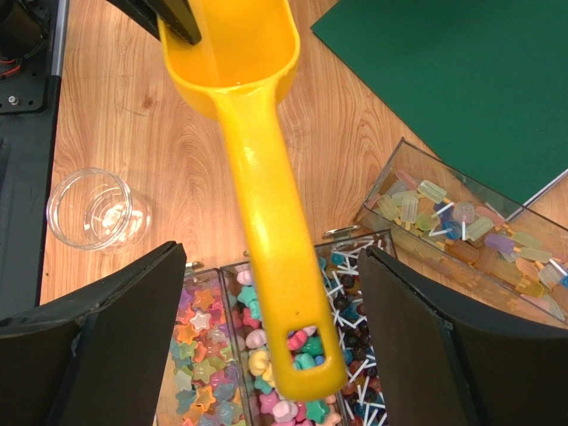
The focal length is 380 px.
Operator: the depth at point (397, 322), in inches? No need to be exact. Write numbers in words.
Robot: four inches
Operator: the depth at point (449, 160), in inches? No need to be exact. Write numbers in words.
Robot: seventeen inches
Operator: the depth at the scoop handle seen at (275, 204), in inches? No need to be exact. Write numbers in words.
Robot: five inches
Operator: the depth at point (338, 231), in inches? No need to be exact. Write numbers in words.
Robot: fourteen inches
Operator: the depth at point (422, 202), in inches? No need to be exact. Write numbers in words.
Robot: sixteen inches
